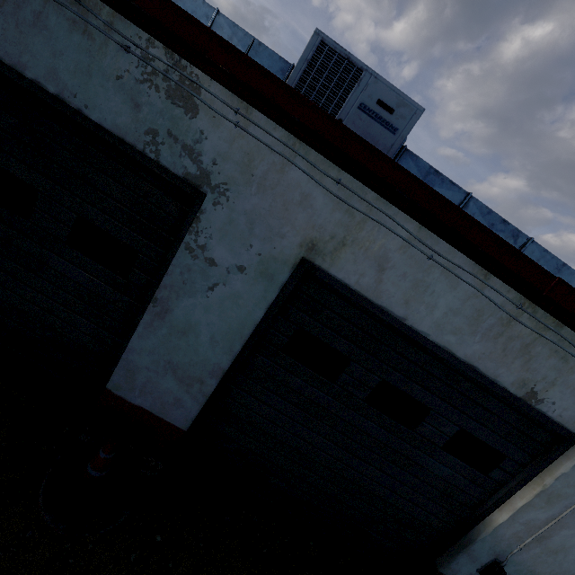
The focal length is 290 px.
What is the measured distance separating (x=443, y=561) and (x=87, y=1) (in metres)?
6.76

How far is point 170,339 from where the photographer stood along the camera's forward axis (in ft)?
9.62

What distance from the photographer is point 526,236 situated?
3633mm

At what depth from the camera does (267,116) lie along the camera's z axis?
7.52 ft

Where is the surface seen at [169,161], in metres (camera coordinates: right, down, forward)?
(-1.02, -1.08, 2.47)

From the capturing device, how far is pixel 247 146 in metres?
2.40

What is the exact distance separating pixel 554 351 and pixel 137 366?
4.15 meters

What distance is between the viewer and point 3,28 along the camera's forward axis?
228cm

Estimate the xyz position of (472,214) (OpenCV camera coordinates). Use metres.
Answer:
(2.31, -0.92, 3.60)

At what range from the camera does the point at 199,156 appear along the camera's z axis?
2445 millimetres

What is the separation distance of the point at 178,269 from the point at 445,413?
3.22 m

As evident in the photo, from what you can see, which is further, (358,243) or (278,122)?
(358,243)

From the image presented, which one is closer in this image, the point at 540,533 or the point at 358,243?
the point at 358,243

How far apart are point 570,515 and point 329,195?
4.45 meters

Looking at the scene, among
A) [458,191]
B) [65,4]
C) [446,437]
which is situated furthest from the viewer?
[458,191]

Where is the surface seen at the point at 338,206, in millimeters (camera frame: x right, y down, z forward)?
(439, -704, 2488)

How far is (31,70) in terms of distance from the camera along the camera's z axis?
2.34 meters

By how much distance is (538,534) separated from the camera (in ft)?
10.9

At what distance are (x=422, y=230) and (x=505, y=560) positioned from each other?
4.13 meters

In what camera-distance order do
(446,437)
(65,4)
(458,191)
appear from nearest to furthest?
(65,4) < (446,437) < (458,191)

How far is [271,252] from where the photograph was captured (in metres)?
2.63

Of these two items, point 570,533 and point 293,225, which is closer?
point 293,225

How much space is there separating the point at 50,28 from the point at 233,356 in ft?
10.2
